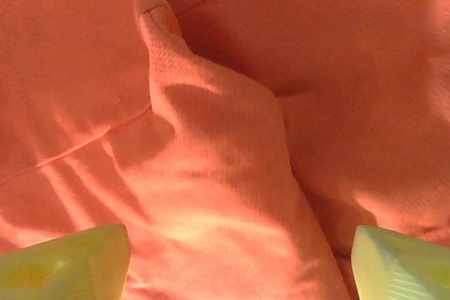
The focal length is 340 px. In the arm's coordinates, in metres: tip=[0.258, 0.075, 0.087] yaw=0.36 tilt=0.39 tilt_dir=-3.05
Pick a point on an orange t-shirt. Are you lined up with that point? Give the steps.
Orange t-shirt: pixel (357, 105)
Spot straight below the gripper: (279, 173)
Gap right in the image ≈ 0.023 m
Gap up in the image ≈ 0.021 m
Image right, in the arm's axes = (cos(yaw), sin(yaw)) = (cos(0.36), sin(0.36)) = (0.936, 0.352)
Image up, in the arm's axes = (-sin(yaw), cos(yaw)) = (-0.352, 0.936)
Move = gap right × image right + gap up × image up = 0.023 × (0.936, 0.352) + 0.021 × (-0.352, 0.936) = (0.014, 0.028) m
New position = tip + move = (0.258, 0.075) + (0.014, 0.028) = (0.272, 0.103) m
Distance to move = √(0.014² + 0.028²) = 0.031 m
Lined up (within 0.02 m)? 0.031 ≥ 0.02, so no
